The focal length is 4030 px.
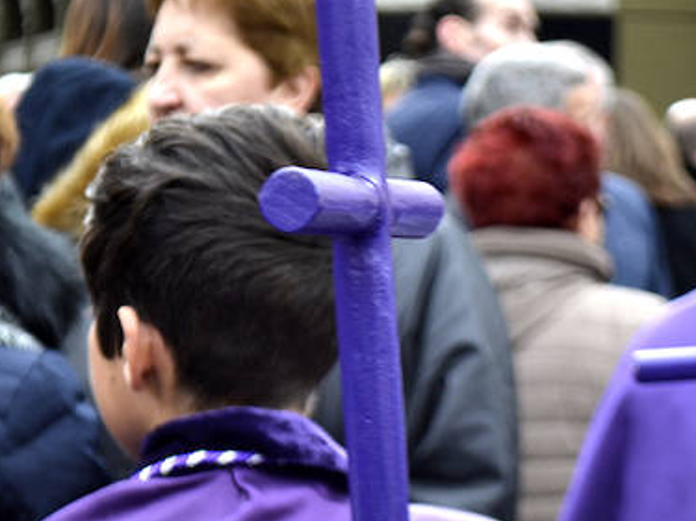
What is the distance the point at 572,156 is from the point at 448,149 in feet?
5.52

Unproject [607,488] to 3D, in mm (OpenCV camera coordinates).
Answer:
(368, 323, 5706)

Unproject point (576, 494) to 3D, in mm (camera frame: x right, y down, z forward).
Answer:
(326, 334, 5751)

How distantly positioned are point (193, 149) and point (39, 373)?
1395mm

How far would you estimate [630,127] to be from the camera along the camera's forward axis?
11577mm

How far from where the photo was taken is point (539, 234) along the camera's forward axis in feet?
23.4

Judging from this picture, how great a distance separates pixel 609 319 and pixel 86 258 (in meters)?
3.32

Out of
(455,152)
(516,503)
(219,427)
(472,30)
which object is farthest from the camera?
(472,30)

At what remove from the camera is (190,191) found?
367 cm

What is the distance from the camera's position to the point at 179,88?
19.3 feet

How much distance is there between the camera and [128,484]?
356 cm

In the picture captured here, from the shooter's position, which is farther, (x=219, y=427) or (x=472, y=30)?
(x=472, y=30)

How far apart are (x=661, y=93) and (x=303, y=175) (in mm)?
38236

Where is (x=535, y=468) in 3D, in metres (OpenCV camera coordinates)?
(0.32, 0.36, 6.92)

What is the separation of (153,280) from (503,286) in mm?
3409

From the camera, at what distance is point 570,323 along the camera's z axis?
23.1 ft

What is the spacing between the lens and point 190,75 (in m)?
5.93

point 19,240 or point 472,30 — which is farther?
point 472,30

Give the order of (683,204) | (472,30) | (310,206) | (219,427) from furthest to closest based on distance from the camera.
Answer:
(683,204) > (472,30) > (219,427) > (310,206)

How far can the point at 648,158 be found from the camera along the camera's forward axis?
11.6 meters

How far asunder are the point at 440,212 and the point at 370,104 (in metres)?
0.18

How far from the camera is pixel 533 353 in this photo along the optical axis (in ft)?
22.9

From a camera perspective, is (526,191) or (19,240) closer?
(19,240)
